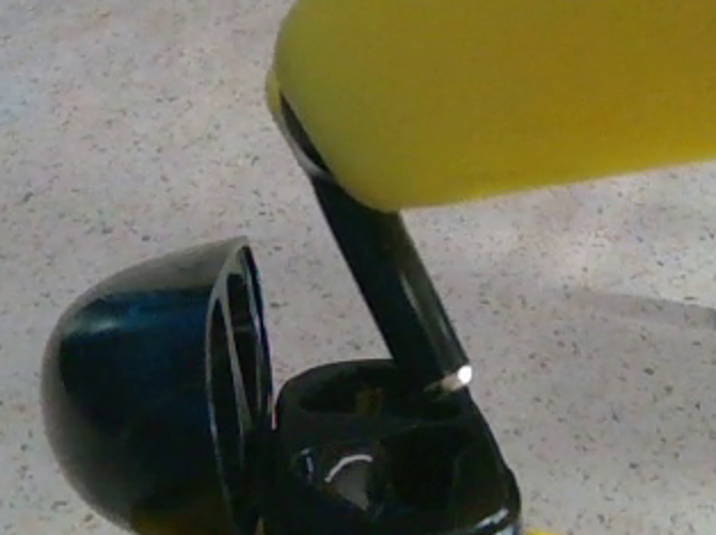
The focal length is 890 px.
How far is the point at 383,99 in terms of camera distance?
0.058 metres

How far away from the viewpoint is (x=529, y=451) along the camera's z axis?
0.300m

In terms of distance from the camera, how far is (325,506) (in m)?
0.065

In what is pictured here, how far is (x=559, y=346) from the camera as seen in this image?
13.36 inches

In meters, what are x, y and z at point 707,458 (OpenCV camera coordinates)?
(0.120, 0.065, 0.301)

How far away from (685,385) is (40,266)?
25.4 centimetres

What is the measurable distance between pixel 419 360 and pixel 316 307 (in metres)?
0.270

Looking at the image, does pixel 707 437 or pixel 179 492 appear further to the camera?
pixel 707 437

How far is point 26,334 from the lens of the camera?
0.330 m

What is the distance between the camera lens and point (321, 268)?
14.43 inches

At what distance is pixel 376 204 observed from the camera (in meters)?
0.064

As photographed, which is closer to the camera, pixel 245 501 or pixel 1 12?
pixel 245 501

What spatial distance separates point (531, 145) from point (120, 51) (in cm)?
48.0

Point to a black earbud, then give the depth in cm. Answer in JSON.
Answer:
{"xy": [394, 282], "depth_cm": 7.6}

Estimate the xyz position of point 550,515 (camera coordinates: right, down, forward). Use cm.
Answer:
(6.1, 7.9, 28.1)

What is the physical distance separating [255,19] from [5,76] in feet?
0.489

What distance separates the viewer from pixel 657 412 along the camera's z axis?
0.315 meters

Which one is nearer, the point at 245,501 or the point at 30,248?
the point at 245,501
